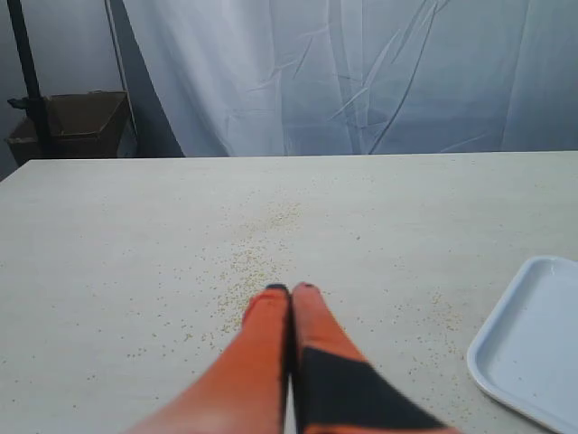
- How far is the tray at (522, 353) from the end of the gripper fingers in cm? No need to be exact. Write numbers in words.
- thirty-one centimetres
